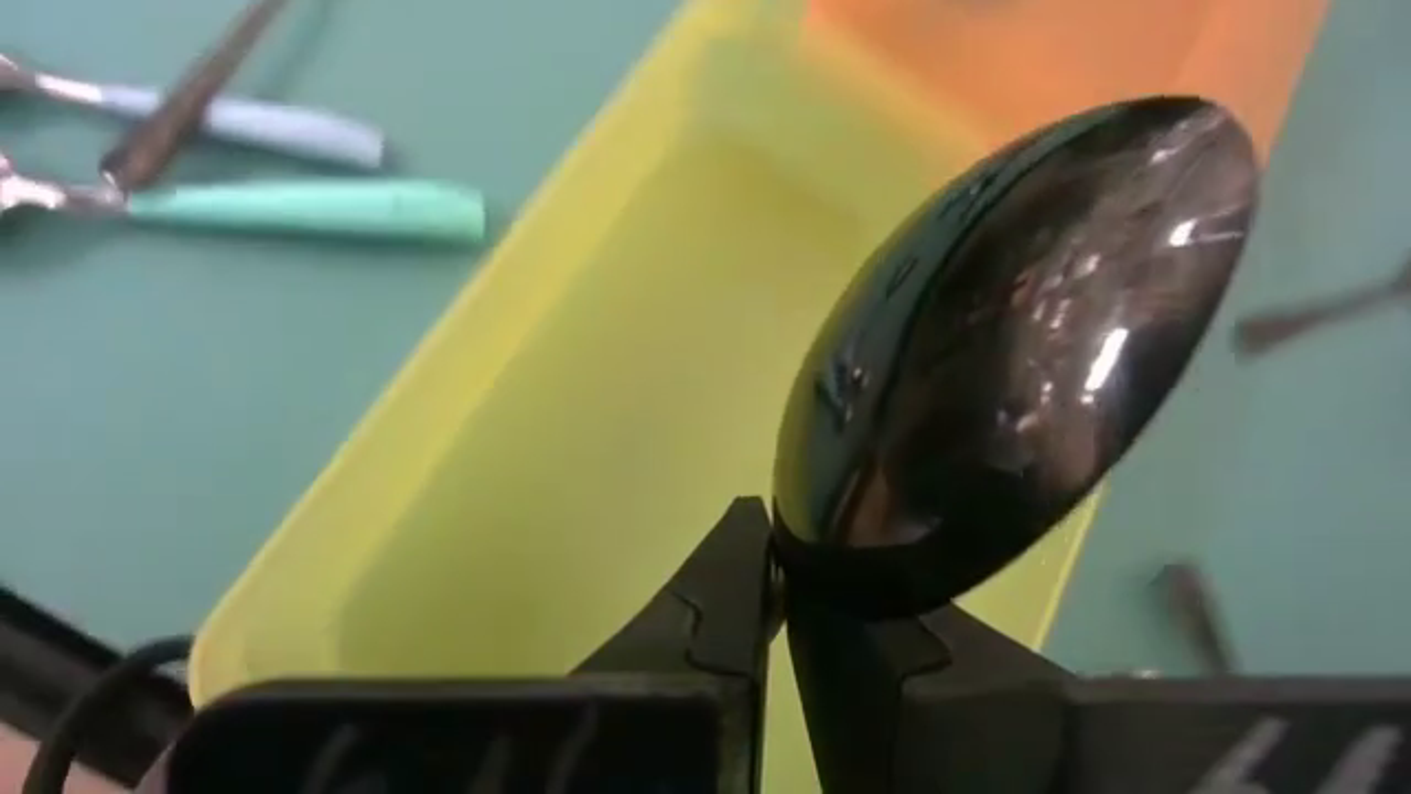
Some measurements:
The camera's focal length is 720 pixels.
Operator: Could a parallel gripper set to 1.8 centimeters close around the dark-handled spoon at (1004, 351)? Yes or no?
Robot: no
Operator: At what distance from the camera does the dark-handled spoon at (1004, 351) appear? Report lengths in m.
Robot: 0.064 meters
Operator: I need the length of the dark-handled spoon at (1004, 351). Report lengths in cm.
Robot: 6.2 centimeters
